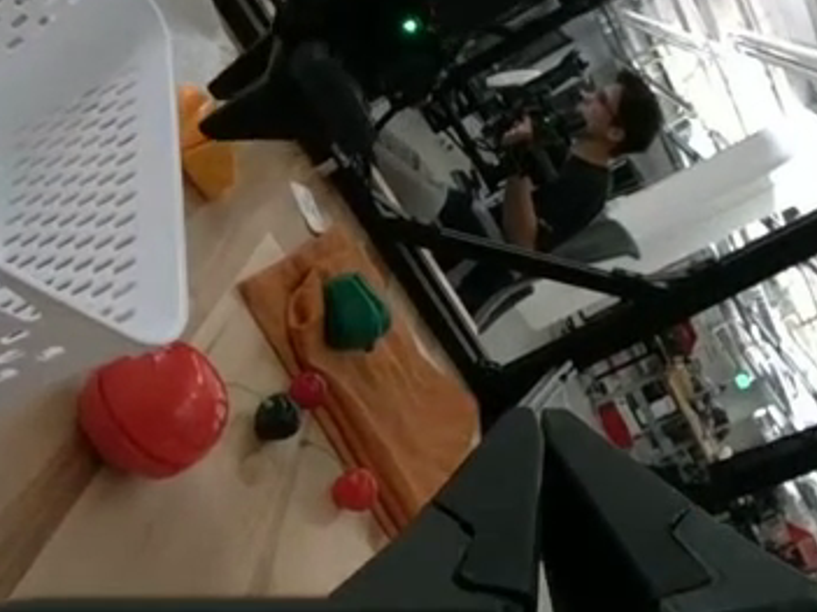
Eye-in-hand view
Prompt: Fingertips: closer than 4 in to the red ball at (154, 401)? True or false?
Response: False

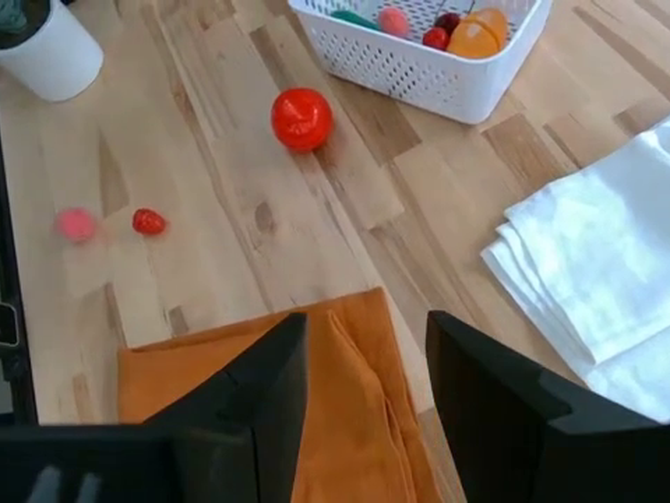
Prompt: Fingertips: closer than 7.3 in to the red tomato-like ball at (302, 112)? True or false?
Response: False

